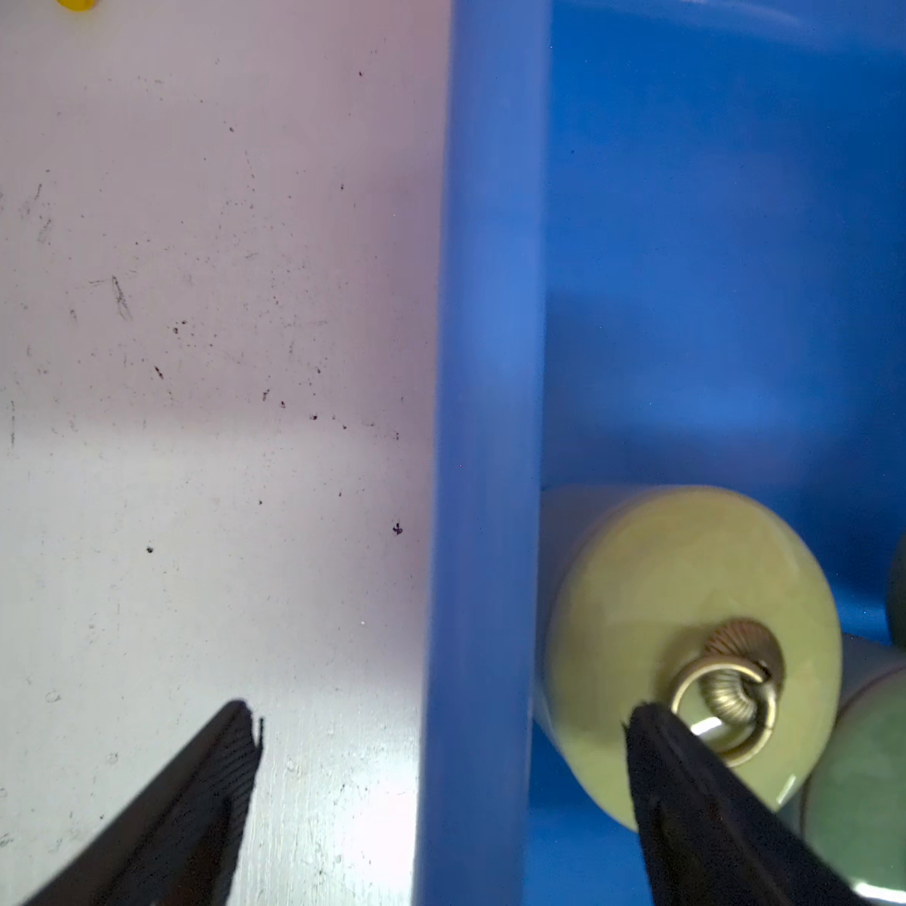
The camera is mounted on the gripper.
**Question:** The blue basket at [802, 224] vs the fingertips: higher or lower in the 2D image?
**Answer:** higher

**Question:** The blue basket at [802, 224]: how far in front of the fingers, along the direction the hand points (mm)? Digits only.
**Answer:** 189

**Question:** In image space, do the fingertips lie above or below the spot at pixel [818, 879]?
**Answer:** above

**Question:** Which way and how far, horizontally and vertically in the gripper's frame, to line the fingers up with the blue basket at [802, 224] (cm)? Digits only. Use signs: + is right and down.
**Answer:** (16.7, -6.8)

